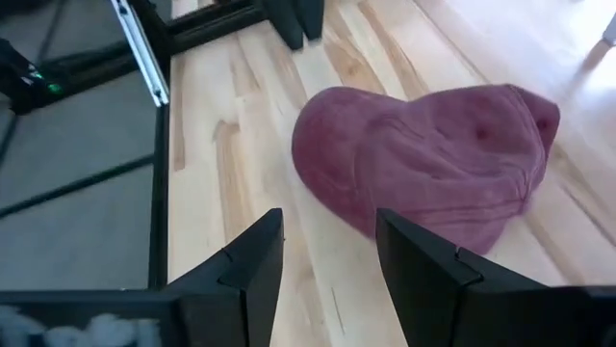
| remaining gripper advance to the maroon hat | 12 cm. |
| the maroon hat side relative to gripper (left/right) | Right. |
